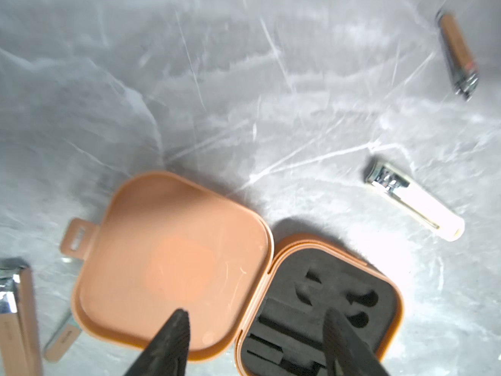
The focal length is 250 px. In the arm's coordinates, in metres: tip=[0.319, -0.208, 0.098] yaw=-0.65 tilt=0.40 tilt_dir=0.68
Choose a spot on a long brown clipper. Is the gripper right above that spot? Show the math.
Long brown clipper: pixel (15, 327)
Where the gripper would land: (250, 248)
Gap right in the image ≈ -0.156 m
Gap up in the image ≈ -0.048 m
Image right, in the arm's axes = (cos(yaw), sin(yaw)) = (cos(-0.65), sin(-0.65)) = (0.796, -0.605)
Image up, in the arm's axes = (-sin(yaw), cos(yaw)) = (0.605, 0.796)
Move = gap right × image right + gap up × image up = -0.156 × (0.796, -0.605) + (-0.048) × (0.605, 0.796) = (-0.153, 0.056) m
Target = tip + move = (0.319, -0.208) + (-0.153, 0.056) = (0.166, -0.152) m
Length of the move = √((-0.153)² + 0.056²) = 0.163 m
Lined up (within 0.02 m)? 0.163 ≥ 0.02, so no
